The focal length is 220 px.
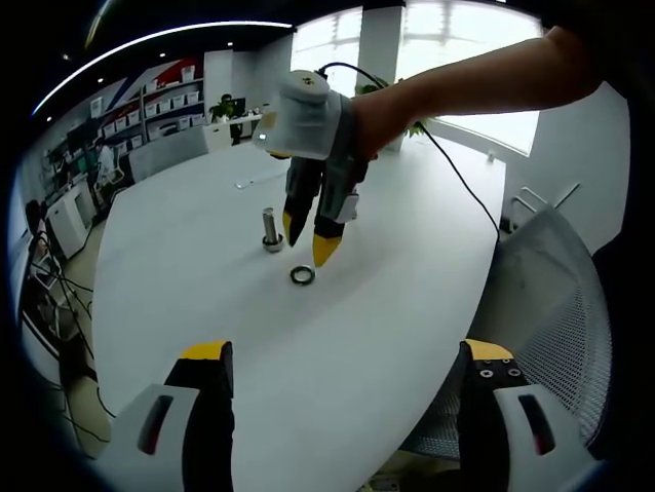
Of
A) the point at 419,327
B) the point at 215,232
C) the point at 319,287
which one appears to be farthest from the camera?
the point at 215,232

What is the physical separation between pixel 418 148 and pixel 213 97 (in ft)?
12.34

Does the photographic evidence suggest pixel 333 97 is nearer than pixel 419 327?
Yes

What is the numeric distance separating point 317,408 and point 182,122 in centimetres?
401.4

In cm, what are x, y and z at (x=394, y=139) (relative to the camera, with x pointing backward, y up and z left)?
(-19.4, 10.9, -6.7)

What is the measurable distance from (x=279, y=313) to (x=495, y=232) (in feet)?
1.64

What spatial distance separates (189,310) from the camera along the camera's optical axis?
231mm

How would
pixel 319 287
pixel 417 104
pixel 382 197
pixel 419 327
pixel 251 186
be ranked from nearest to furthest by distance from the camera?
1. pixel 417 104
2. pixel 419 327
3. pixel 319 287
4. pixel 382 197
5. pixel 251 186

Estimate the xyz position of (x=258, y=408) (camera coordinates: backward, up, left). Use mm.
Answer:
(-152, -149, 67)

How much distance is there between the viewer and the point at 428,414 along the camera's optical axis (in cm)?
14.4

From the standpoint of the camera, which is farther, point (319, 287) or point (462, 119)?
point (462, 119)

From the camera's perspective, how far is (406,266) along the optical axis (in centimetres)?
31.1

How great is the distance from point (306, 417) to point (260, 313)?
130 mm

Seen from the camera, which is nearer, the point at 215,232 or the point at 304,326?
the point at 304,326

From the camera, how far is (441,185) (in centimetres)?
61.1

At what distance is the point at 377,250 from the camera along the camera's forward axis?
0.34m

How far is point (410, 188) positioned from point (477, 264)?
0.31 metres

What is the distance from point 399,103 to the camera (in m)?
0.17

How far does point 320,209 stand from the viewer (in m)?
0.22

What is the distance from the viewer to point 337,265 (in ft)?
1.01

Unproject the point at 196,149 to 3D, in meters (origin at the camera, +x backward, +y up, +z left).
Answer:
(-0.881, 0.491, 0.672)

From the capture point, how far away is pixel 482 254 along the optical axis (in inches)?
13.39

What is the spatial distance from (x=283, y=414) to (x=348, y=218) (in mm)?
205
